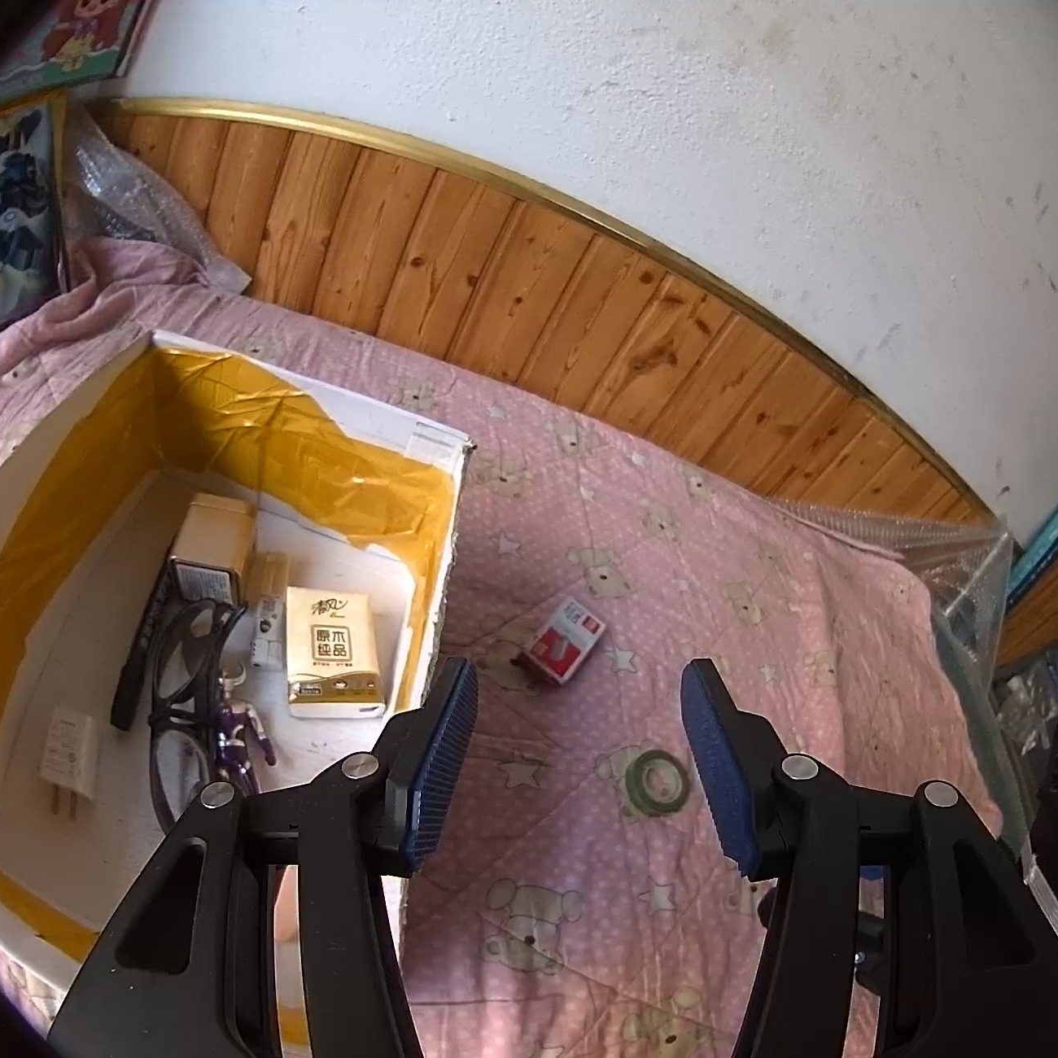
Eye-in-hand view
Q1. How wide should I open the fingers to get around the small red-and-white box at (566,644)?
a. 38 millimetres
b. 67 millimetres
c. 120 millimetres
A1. a

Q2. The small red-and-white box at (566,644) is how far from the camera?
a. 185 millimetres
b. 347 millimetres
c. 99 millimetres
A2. b

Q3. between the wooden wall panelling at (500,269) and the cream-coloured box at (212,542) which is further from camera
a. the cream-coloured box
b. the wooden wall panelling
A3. b

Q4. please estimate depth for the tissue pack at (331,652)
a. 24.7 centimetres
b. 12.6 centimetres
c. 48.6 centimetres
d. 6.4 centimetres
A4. a

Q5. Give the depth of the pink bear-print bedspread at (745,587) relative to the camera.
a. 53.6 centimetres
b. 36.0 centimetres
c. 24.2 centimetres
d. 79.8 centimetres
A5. a

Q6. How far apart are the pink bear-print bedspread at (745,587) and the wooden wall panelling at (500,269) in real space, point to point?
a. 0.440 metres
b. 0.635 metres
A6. a

